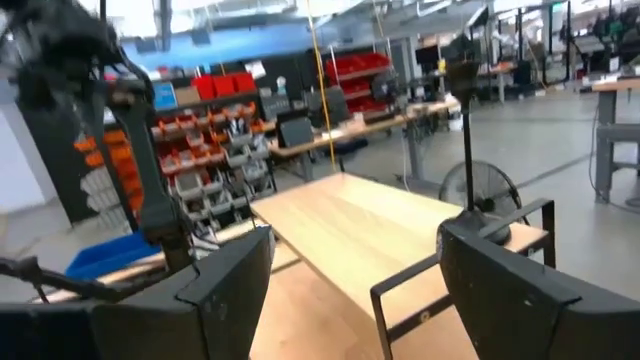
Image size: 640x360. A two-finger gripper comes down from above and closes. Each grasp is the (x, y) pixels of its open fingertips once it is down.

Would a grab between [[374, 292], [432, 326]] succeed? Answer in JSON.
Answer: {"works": true}

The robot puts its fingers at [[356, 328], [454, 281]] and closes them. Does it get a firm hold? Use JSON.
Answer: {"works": true}

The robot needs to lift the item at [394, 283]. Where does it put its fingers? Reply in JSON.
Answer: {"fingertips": [[394, 293], [422, 314]]}

